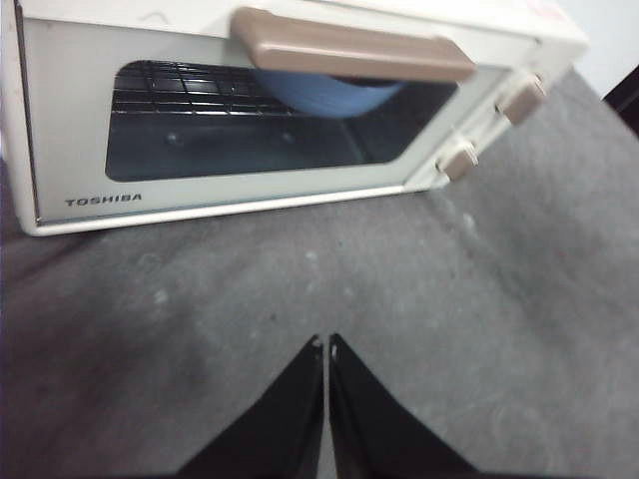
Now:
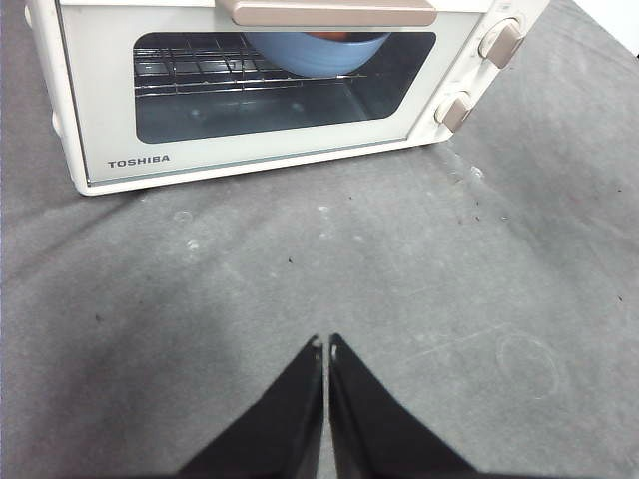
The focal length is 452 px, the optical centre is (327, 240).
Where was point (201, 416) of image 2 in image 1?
out of view
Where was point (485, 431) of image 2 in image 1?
out of view
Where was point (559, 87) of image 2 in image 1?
[543, 132]
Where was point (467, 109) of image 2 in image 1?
[472, 160]
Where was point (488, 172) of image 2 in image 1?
[480, 221]
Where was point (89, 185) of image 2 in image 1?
[38, 224]
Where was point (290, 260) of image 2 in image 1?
[273, 317]
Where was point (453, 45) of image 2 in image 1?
[470, 97]
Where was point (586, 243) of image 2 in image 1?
[573, 302]
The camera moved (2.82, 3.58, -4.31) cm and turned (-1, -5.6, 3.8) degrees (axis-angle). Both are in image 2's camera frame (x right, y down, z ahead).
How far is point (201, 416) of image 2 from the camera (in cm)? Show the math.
Match in image 1: out of view, so can't triangulate
Estimated depth ≈ 29.2 cm
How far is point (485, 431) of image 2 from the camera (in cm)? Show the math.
Match in image 1: out of view, so can't triangulate
Estimated depth ≈ 34.4 cm
